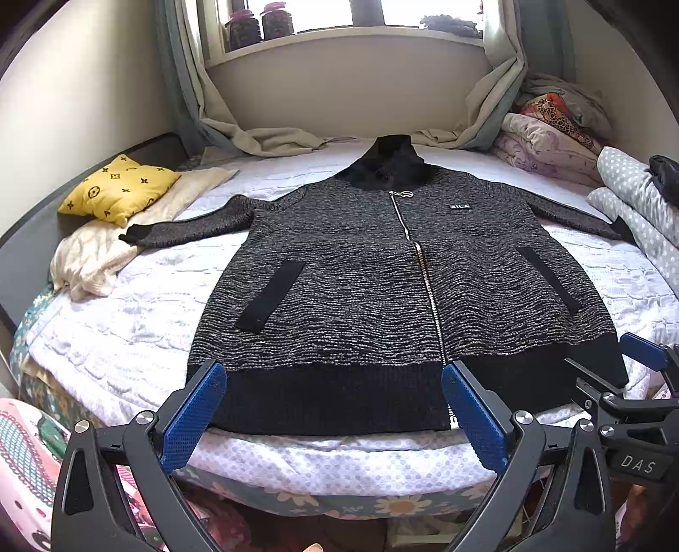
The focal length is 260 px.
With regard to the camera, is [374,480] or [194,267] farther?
[194,267]

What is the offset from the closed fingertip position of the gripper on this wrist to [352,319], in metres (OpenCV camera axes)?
(0.021, -0.002, 0.130)

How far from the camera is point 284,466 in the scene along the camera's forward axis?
0.551ft

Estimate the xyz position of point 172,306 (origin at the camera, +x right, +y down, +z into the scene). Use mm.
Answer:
(-220, 28, 313)

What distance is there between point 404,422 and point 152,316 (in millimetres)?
338

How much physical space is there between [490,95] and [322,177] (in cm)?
81.4

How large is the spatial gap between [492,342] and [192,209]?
74.6 centimetres

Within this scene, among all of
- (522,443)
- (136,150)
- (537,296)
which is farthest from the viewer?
(136,150)

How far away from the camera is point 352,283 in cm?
31.1

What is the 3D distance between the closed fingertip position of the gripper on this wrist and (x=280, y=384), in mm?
108

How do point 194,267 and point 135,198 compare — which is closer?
point 194,267

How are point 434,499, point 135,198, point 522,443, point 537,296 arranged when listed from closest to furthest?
1. point 522,443
2. point 434,499
3. point 537,296
4. point 135,198

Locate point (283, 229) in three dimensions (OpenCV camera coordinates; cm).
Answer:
(-8.2, -9.8, 43.1)

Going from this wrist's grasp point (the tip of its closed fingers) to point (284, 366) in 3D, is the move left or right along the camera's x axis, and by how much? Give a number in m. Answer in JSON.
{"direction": "left", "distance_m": 0.042}

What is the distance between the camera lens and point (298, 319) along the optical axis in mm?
264

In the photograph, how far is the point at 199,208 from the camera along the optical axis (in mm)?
630

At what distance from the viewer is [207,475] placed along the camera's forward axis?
16.4 cm

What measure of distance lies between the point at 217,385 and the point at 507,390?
222mm

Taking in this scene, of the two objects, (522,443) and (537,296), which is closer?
(522,443)

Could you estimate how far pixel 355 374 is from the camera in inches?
8.50

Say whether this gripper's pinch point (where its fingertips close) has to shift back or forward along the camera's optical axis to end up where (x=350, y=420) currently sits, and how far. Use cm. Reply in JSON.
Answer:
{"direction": "forward", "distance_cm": 5.9}

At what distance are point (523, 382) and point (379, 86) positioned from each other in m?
1.153

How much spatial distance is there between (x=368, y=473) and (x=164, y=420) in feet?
0.520

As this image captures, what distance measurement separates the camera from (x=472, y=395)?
81mm

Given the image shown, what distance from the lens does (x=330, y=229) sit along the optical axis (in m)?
0.426

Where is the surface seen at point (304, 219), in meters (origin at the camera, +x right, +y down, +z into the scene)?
(-0.050, -0.121, 0.463)

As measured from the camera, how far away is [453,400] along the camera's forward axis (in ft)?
0.315
